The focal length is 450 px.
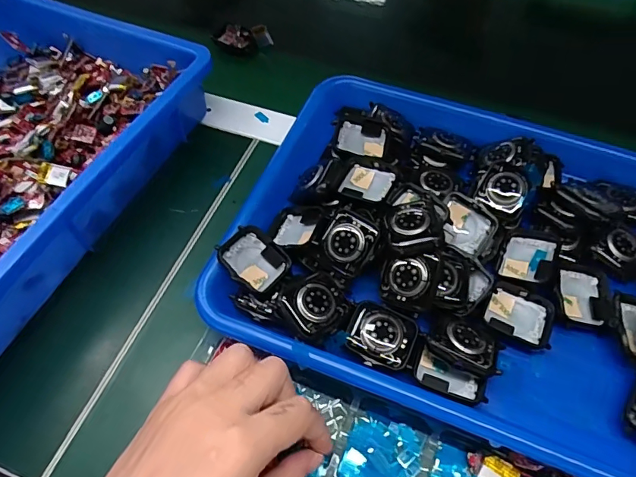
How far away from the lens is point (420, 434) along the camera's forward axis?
269mm

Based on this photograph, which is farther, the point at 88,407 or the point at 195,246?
the point at 195,246

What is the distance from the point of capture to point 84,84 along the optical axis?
0.408m

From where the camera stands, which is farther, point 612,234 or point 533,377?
point 612,234

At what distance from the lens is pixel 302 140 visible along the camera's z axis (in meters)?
0.360

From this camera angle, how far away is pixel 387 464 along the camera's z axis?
26.2cm

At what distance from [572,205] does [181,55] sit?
1.063 ft

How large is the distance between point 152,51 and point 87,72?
0.250 feet

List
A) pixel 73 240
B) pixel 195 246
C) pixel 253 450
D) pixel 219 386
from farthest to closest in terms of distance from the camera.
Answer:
pixel 195 246 > pixel 73 240 > pixel 219 386 > pixel 253 450

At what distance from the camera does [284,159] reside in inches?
13.45

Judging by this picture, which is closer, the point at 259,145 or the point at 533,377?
the point at 533,377

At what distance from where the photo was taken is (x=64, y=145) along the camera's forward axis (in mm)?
371

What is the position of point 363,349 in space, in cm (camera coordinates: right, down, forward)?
(2.7, 6.5, 27.0)

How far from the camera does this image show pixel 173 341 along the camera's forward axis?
1.090 feet

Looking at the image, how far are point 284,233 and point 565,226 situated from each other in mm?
197

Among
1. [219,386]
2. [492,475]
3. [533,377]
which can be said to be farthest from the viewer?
[533,377]

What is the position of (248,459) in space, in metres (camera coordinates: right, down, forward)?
(-0.030, 0.094, 0.193)

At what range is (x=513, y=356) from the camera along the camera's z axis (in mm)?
286

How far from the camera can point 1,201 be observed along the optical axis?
0.315m

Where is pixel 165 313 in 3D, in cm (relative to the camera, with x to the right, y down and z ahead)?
(-11.1, 5.4, 32.9)

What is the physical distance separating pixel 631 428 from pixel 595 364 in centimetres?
3.8

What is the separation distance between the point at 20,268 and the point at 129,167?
10.3 centimetres
